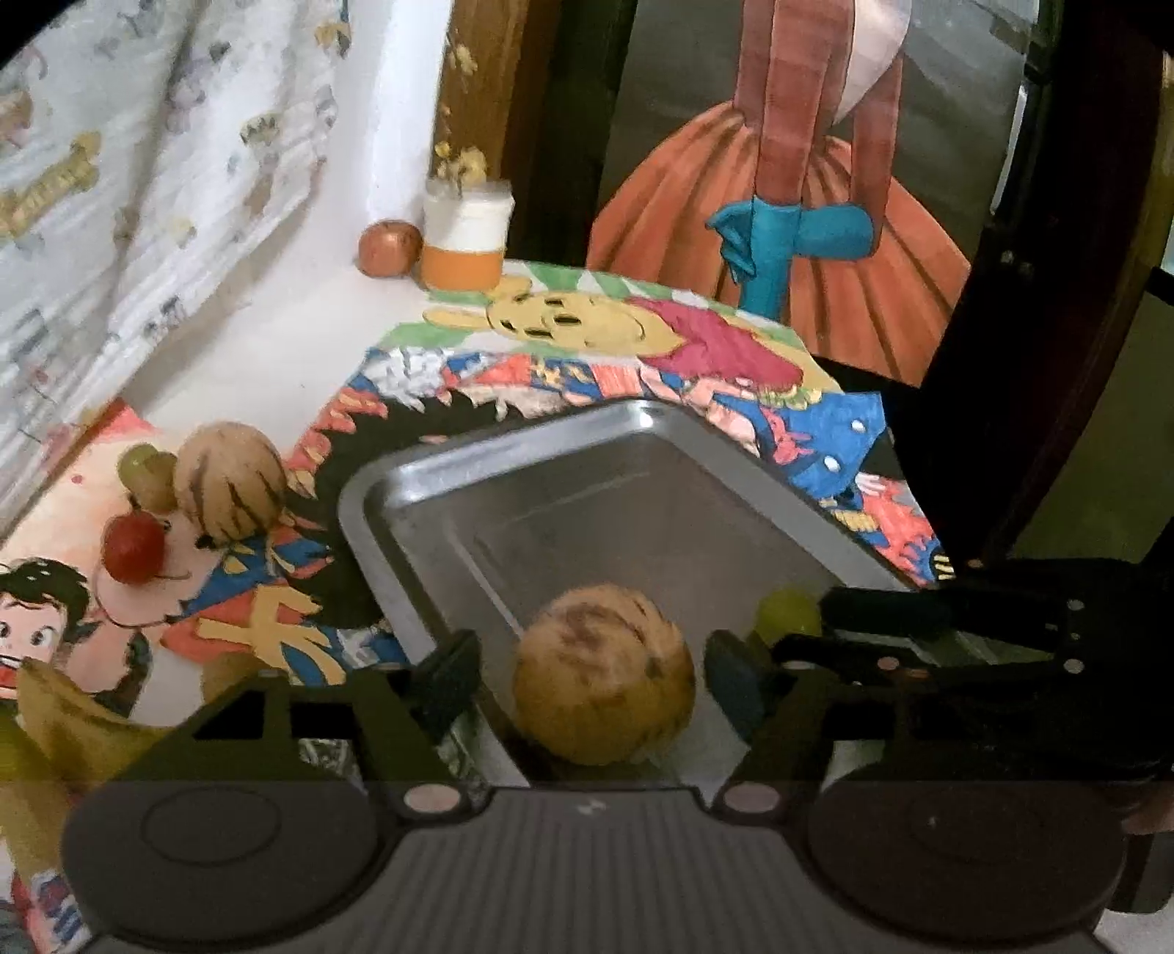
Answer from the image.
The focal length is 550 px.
### In the real world, how wide is the striped melon at x=604, y=676? (Unit: centimetres) Number only.
5.1

### I want to know how far the cartoon-printed bench at x=309, y=610 is from the camera. (Unit: centimetres) Number only.
18.3

### If I drew a straight line from the striped melon at x=604, y=676 to the cartoon-printed bench at x=309, y=610, how long would it be? (Unit: centimetres) Number only.
11.9

